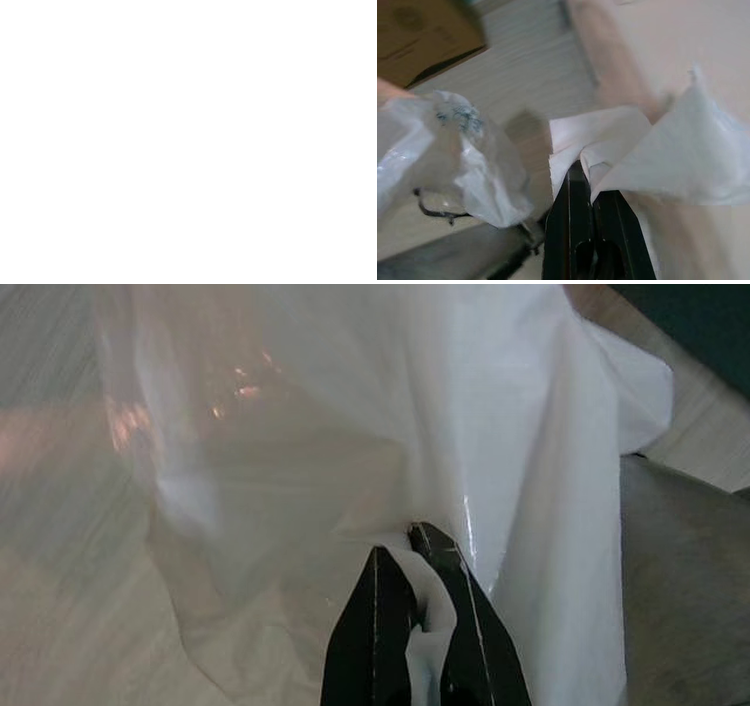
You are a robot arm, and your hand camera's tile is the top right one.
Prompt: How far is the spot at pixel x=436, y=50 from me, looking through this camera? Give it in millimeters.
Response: around 919mm

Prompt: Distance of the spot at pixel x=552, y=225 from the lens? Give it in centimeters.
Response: around 6.7cm

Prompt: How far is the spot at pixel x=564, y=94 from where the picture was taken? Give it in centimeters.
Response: around 84.6cm

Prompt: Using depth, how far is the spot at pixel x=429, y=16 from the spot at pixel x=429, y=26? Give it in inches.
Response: around 1.5in

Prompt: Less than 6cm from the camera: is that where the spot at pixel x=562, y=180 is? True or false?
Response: false

